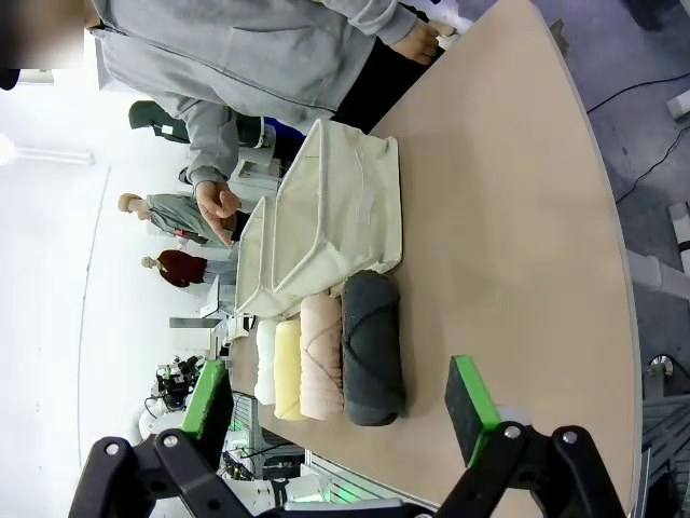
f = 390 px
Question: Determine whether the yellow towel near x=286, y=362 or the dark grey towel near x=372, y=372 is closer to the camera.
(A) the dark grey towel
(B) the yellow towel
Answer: A

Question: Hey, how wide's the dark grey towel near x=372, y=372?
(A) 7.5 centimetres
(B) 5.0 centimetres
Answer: A

